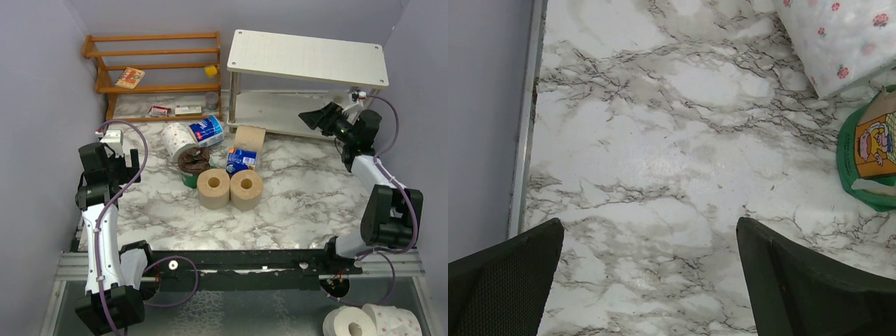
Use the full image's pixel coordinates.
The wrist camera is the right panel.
> Work out how far left or right the dotted roll seen at x=845, y=38 is from the claw.
A: right: 15cm B: left: 15cm
A
> how far ahead along the gripper direction is the dotted roll seen at x=845, y=38
A: 32cm B: 16cm
B
